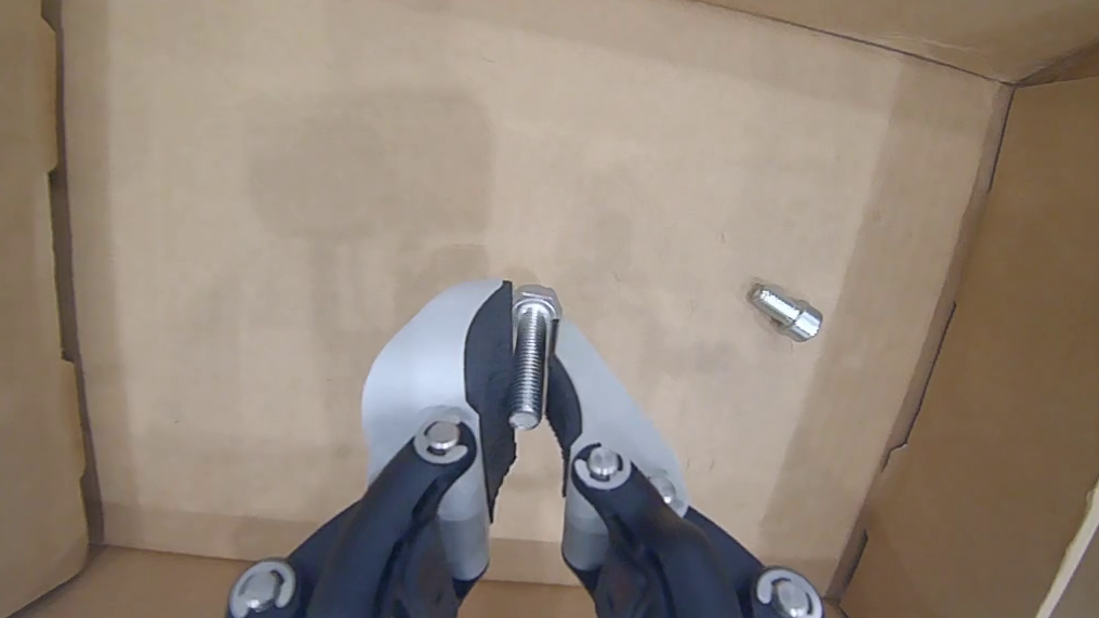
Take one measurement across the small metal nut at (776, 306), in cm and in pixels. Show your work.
Physical size ~ 2.6 cm
Edges: (748, 290), (818, 332)
Apparent size = sqrt((818 - 748)**2 + (332 - 290)**2) = 82 px
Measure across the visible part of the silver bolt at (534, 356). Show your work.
Physical size ~ 3.6 cm
Edges: (532, 428), (538, 284)
Apparent size = sqrt((538 - 532)**2 + (428 - 284)**2) = 144 px
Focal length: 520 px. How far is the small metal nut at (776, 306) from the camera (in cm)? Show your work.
Distance = focal length * physical size / apparent size = 520 * 2.6 / 82 = 16.5 cm
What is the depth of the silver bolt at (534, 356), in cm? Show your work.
Distance = focal length * physical size / apparent size = 520 * 3.6 / 144 = 13.0 cm
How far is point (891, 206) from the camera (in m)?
0.168
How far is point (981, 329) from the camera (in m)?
0.164
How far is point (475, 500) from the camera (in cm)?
9.3
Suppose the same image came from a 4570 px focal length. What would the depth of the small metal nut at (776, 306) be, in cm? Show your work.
Distance = focal length * physical size / apparent size = 4570 * 2.6 / 82 = 144.9 cm
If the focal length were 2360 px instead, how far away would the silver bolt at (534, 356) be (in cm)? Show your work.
Distance = focal length * physical size / apparent size = 2360 * 3.6 / 144 = 59.0 cm
